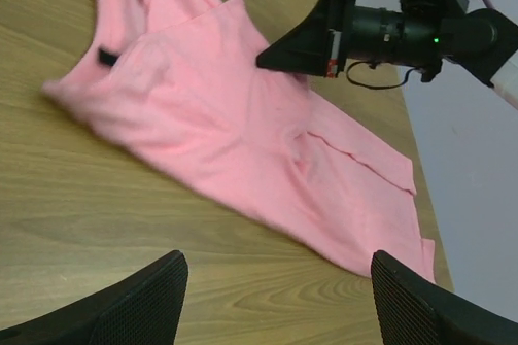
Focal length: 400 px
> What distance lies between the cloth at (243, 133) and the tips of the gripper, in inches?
11.3 in
